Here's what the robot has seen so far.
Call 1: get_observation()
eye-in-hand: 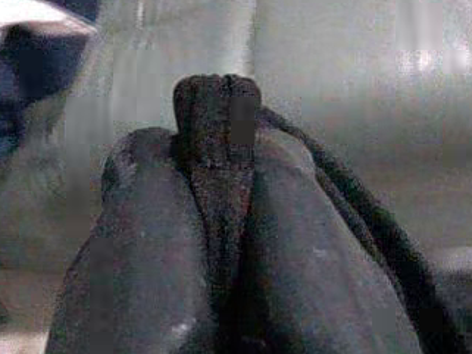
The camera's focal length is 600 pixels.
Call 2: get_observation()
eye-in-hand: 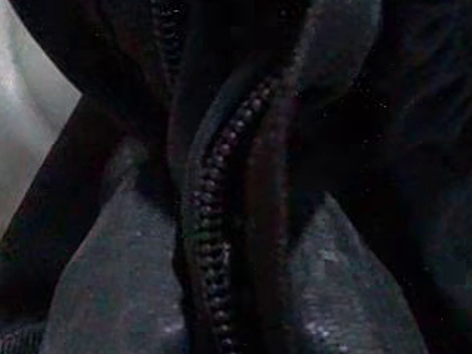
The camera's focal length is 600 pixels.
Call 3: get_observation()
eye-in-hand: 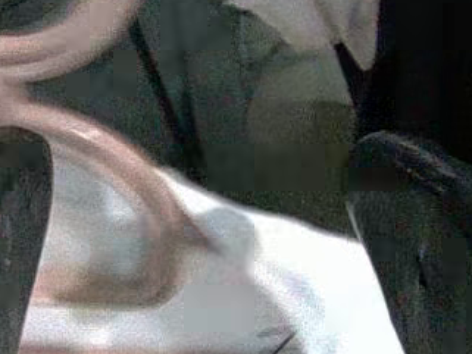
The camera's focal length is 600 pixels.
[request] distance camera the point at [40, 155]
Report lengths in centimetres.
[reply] Approximately 9.3 centimetres.
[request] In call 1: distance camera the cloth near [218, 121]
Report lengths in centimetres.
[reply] Approximately 7.8 centimetres.
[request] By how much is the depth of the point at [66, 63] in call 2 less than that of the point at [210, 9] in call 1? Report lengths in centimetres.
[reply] 59.8 centimetres.
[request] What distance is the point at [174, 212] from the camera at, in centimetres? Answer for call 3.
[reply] Approximately 15.7 centimetres.
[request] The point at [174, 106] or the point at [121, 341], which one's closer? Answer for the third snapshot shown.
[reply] The point at [121, 341].
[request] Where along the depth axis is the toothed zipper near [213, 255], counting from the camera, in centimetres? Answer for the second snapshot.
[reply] Approximately 6.1 centimetres.
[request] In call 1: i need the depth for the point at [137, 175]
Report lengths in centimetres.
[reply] Approximately 7.4 centimetres.
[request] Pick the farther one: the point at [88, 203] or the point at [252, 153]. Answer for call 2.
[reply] The point at [88, 203].
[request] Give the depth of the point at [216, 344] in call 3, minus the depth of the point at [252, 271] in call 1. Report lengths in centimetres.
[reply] 11.0 centimetres.
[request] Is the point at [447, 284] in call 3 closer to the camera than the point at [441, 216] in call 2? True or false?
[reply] True.
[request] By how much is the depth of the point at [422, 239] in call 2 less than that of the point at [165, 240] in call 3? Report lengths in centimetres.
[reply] 4.7 centimetres.
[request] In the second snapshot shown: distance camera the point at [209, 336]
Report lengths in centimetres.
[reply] Approximately 6.0 centimetres.
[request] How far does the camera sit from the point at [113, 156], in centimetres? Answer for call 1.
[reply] Approximately 8.5 centimetres.
